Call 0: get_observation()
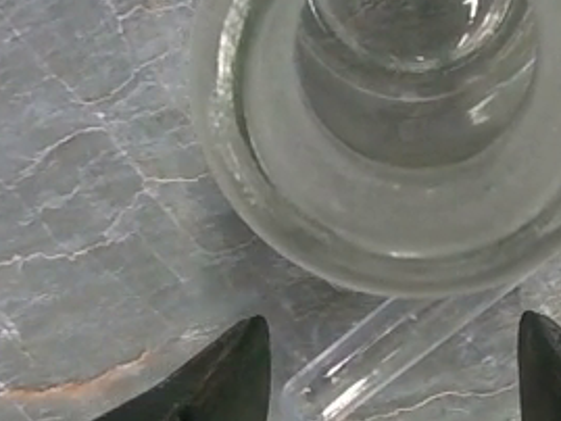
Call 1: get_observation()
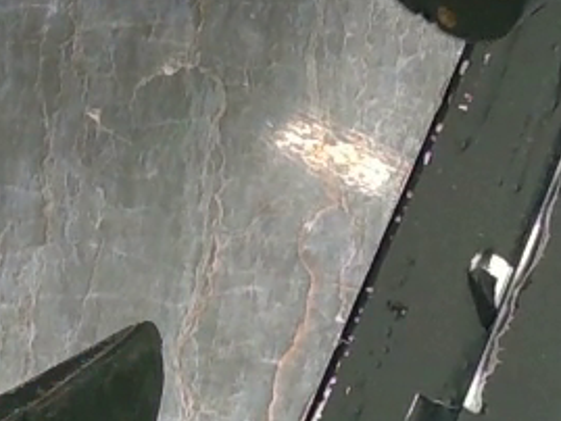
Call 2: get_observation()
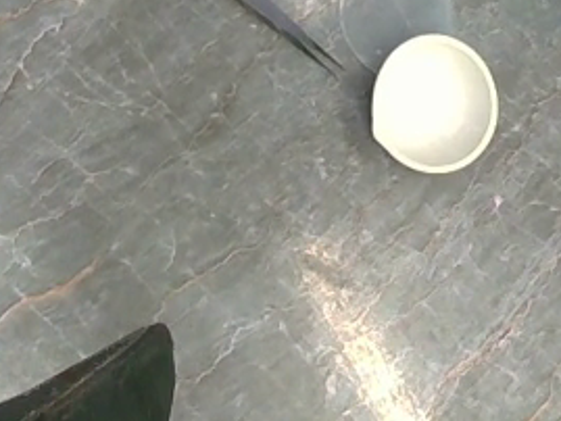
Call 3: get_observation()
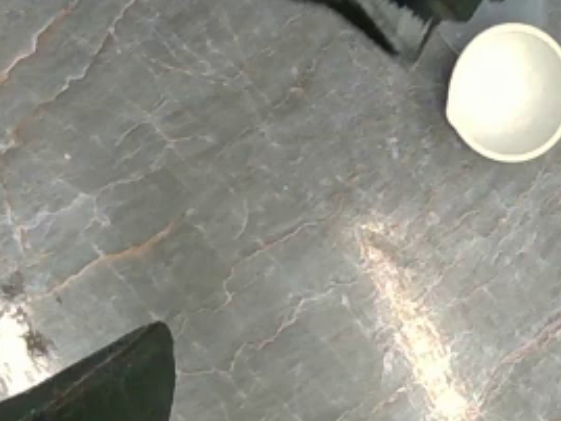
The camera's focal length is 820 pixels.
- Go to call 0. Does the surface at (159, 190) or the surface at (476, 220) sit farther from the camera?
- The surface at (159, 190), by depth.
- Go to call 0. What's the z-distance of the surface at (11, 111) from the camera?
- The camera is 15.2cm from the surface at (11, 111).
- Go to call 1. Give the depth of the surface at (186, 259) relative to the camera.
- 32.6cm or so.
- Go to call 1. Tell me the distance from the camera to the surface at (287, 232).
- Estimated at 33.5cm.
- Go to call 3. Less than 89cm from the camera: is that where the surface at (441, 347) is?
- yes
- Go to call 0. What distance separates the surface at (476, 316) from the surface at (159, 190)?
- That's roughly 6.4cm.
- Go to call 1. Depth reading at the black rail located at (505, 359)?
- About 35.4cm.
